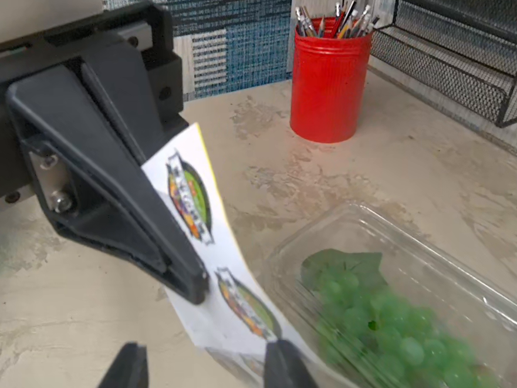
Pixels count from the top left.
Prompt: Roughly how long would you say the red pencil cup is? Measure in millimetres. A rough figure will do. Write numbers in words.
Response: One hundred fifty-two millimetres

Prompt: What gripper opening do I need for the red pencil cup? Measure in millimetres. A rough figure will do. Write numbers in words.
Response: One hundred three millimetres

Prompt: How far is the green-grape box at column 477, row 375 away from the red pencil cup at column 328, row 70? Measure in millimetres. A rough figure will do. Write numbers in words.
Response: Three hundred seventy-six millimetres

